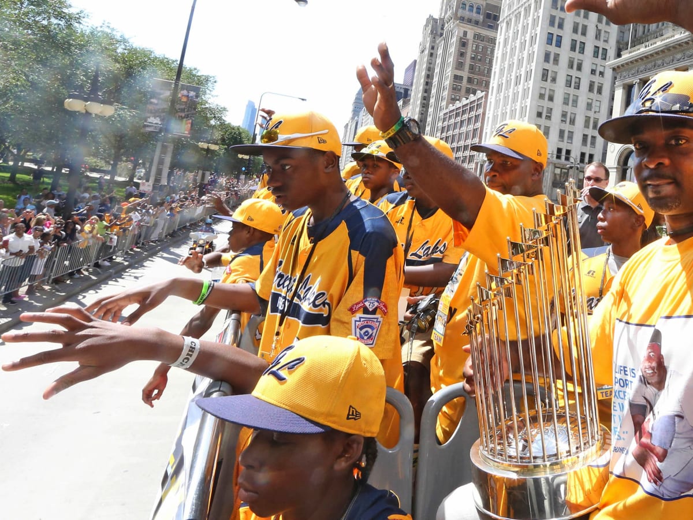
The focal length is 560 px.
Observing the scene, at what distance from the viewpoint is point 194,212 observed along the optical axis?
30.8m

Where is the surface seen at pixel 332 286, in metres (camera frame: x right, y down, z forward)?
(-0.07, 0.13, 2.68)

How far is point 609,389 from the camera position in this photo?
2.06m

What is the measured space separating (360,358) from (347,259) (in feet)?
3.15

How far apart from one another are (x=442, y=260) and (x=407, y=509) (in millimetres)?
2240

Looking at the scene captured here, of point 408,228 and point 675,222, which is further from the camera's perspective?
point 408,228

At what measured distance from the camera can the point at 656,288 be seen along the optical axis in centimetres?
170

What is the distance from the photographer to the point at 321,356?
175 cm

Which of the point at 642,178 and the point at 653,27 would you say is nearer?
the point at 642,178

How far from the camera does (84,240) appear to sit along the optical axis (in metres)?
15.1

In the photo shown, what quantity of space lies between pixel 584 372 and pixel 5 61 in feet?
104

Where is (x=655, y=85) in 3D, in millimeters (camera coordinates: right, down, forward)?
(943, -532, 1725)

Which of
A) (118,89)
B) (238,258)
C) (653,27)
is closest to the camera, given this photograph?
(238,258)

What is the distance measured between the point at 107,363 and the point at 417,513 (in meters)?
1.47

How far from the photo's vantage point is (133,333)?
1868 mm

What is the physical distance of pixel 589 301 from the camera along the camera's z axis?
11.7 feet

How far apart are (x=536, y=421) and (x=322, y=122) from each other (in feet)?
6.35

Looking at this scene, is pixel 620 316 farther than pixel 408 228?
No

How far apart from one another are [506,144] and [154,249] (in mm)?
20391

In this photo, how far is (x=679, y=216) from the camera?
1778 mm

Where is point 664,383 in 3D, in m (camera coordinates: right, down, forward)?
(0.85, 0.33, 1.51)

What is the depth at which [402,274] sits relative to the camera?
9.71 ft

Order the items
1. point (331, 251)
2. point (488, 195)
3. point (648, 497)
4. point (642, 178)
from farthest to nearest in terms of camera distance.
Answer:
1. point (331, 251)
2. point (488, 195)
3. point (642, 178)
4. point (648, 497)
